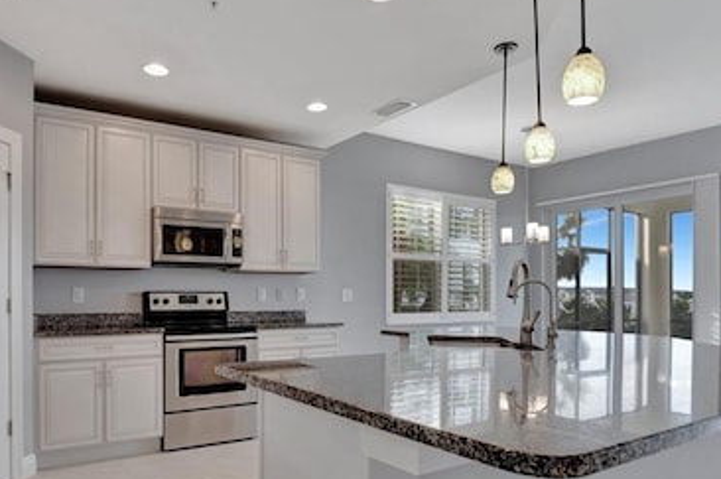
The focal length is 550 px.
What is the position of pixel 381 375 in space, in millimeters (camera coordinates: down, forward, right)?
(347, 1376, 45)

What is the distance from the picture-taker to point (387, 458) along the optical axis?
1.05m

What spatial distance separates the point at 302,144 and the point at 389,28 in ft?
7.02

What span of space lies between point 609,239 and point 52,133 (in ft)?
19.0

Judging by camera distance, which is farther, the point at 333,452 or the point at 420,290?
the point at 420,290

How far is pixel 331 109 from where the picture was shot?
427 cm

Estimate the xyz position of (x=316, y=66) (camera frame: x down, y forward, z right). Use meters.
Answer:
(-1.05, 3.49, -0.30)

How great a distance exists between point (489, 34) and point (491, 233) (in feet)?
13.0

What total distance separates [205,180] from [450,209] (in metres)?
3.20

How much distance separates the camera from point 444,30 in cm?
312

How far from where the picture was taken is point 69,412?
3.17 m

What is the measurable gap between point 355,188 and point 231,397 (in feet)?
8.35

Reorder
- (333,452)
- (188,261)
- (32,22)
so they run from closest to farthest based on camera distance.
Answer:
(333,452)
(32,22)
(188,261)

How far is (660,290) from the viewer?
6227 mm

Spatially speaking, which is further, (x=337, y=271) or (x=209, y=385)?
(x=337, y=271)

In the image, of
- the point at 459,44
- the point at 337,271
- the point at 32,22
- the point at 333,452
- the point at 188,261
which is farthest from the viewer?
the point at 337,271

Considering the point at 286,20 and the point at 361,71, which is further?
the point at 361,71

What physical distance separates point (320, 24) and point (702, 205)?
4616 mm

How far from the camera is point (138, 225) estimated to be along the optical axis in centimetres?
377

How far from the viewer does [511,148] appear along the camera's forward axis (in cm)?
650

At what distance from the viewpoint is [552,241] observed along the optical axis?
717 cm

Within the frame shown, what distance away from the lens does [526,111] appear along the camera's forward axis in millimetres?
5149

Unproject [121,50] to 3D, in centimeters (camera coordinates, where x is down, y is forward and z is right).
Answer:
(-108, 311, -139)
